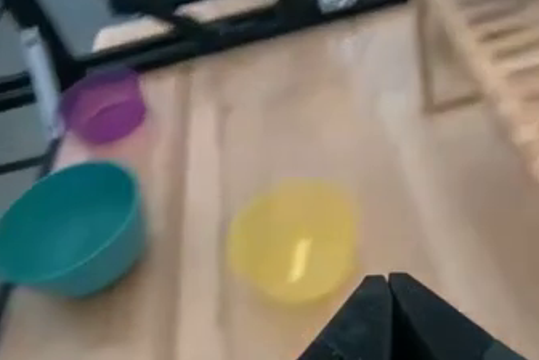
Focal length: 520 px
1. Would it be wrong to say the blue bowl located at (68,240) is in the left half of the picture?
no
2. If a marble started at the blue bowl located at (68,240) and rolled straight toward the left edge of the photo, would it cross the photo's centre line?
no
